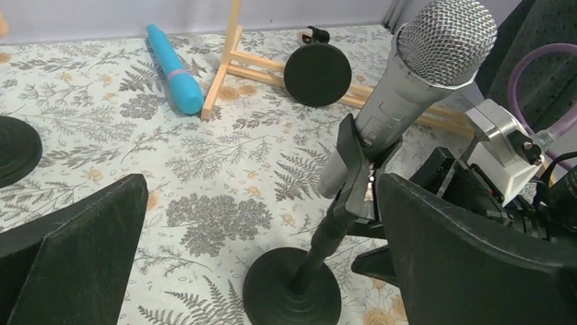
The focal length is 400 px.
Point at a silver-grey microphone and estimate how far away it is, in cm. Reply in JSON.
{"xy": [441, 44], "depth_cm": 19.6}
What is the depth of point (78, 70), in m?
0.625
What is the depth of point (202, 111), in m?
0.600
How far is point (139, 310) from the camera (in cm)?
39.1
